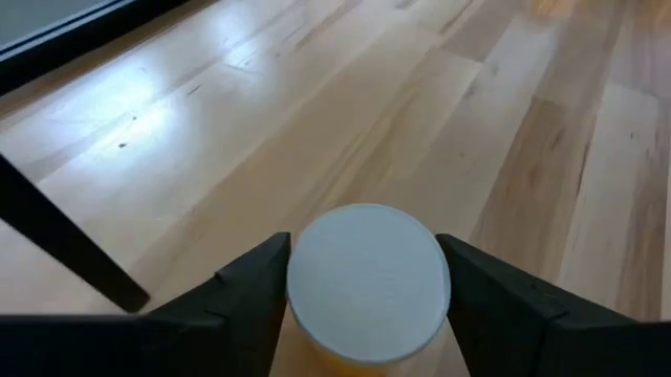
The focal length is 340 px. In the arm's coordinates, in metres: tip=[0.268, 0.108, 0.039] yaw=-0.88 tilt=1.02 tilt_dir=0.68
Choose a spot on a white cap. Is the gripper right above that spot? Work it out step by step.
White cap: pixel (369, 276)
Where the gripper would land: (369, 250)
Error right in the image ≈ -0.001 m
Error up in the image ≈ -0.014 m
Image right, in the arm's axes = (cos(yaw), sin(yaw)) = (cos(-0.88), sin(-0.88)) = (0.637, -0.771)
Image up, in the arm's axes = (-sin(yaw), cos(yaw)) = (0.771, 0.637)
Move = error right · image right + error up · image up = -0.001 · (0.637, -0.771) + (-0.014) · (0.771, 0.637) = (-0.011, -0.008) m
New position = tip + move = (0.268, 0.108) + (-0.011, -0.008) = (0.257, 0.100) m
Distance to move = √((-0.011)² + (-0.008)²) = 0.014 m
Lined up (within 0.02 m)? 0.014 < 0.02, so yes
